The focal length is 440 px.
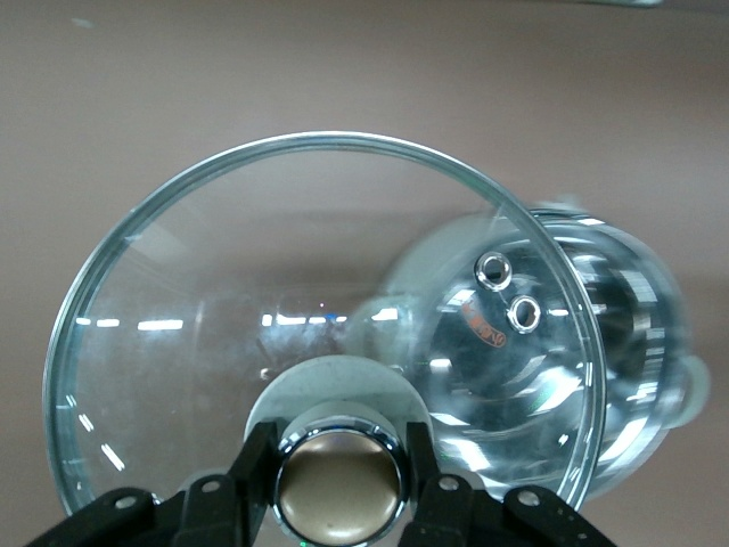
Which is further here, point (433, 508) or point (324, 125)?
point (324, 125)

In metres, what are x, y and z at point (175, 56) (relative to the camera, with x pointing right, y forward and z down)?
(-0.175, 0.399, -0.203)

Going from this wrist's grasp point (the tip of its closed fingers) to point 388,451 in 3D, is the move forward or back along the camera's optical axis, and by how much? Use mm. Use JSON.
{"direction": "back", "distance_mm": 29}

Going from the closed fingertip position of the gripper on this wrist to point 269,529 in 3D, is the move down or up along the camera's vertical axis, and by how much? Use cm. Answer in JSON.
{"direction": "down", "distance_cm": 5.5}

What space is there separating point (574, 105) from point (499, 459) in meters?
0.380

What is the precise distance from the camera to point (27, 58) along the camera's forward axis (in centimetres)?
38.4

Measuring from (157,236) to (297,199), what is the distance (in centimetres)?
12.9

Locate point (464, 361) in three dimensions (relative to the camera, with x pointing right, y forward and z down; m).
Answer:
(0.058, 0.269, 0.051)

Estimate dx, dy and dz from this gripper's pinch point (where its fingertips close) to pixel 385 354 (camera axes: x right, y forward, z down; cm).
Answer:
(2.2, 13.6, -1.0)

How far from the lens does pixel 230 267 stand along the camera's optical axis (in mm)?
391

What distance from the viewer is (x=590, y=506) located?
1.733 ft

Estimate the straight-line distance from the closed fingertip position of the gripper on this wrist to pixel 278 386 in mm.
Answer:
33

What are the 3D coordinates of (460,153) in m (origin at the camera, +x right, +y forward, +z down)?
(0.094, 0.448, -0.127)

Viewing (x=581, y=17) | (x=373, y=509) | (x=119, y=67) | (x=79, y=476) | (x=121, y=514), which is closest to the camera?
(x=121, y=514)

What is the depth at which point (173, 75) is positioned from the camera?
40.1 cm

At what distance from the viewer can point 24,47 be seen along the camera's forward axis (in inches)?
15.06

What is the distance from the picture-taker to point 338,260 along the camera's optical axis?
421 millimetres

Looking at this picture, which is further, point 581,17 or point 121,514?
point 581,17

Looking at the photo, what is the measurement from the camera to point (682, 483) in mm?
542

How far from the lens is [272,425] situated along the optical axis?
0.512 ft

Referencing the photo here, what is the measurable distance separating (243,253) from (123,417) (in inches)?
7.31

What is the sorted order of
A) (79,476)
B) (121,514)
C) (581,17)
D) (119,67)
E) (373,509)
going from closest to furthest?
(121,514)
(373,509)
(79,476)
(119,67)
(581,17)

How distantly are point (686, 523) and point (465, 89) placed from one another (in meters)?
0.591

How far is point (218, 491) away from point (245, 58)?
0.400m

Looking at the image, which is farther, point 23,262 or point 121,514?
point 23,262

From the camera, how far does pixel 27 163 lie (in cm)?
39.4

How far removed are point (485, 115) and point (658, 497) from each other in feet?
1.657
